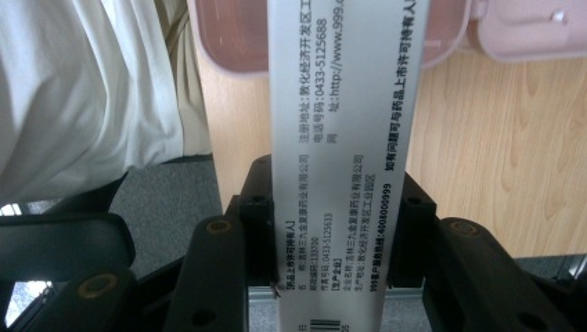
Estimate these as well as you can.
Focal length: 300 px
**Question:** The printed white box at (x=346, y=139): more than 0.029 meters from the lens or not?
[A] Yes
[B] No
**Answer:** A

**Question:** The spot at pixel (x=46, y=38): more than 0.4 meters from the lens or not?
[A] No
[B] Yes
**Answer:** A

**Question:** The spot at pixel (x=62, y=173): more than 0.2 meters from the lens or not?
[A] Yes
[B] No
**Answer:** A

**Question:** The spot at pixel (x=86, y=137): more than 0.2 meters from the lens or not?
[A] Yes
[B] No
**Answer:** A

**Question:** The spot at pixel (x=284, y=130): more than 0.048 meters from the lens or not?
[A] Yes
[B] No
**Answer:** A

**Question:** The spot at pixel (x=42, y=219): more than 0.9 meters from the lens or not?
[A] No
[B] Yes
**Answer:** A

